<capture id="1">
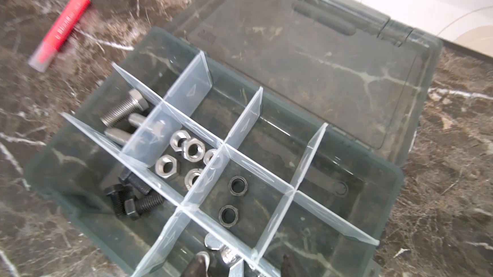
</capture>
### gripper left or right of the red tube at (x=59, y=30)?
right

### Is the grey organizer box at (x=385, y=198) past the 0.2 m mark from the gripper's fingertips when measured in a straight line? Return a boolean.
false

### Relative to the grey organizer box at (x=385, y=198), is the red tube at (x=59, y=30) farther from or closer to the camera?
farther

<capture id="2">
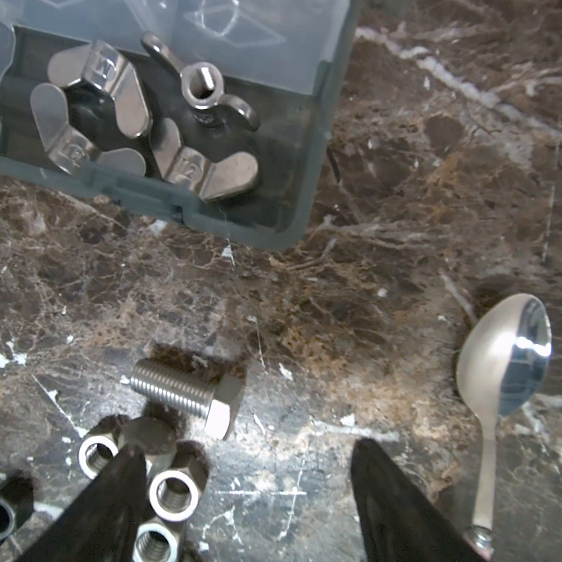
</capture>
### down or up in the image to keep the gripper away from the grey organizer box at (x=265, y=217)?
down

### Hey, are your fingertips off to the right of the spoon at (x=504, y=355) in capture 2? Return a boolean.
false

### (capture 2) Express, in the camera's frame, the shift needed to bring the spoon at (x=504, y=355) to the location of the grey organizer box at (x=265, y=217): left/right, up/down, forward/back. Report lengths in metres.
0.094 m to the left / 0.055 m up / 0.020 m forward

